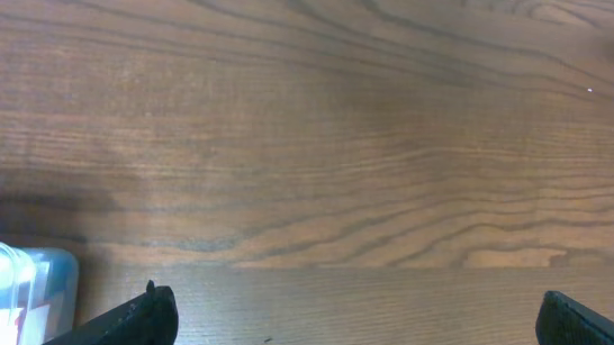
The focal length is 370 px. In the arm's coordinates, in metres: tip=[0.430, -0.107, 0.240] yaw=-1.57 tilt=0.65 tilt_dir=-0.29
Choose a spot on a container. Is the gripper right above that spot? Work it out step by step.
Container: pixel (38, 270)
Spot straight below the gripper: (299, 272)
Error right in the picture ≈ -0.177 m
Error up in the picture ≈ 0.005 m
Picture right, in the arm's axes = (cos(yaw), sin(yaw)) = (cos(-1.57), sin(-1.57)) = (0.001, -1.000)
Picture up, in the arm's axes = (-sin(yaw), cos(yaw)) = (1.000, 0.001)
Move = error right × picture right + error up × picture up = -0.177 × (0.001, -1.000) + 0.005 × (1.000, 0.001) = (0.005, 0.177) m
Goal = tip + move = (0.430, -0.107) + (0.005, 0.177) = (0.435, 0.070) m
Length of the move = √(0.005² + 0.177²) = 0.177 m
Lined up (within 0.02 m)? 0.177 ≥ 0.02, so no
